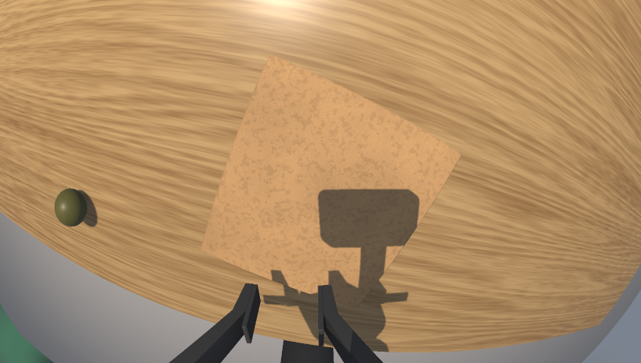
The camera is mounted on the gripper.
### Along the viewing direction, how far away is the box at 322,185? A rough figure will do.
about 14 centimetres

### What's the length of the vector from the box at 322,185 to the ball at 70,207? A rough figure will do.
about 25 centimetres

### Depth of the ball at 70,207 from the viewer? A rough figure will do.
about 18 centimetres

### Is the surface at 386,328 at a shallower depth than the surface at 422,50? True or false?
false

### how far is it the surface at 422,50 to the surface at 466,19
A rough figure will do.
about 5 centimetres

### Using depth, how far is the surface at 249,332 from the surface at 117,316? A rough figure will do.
about 189 centimetres

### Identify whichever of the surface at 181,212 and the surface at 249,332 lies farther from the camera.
the surface at 181,212

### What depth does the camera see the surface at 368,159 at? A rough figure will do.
about 13 centimetres

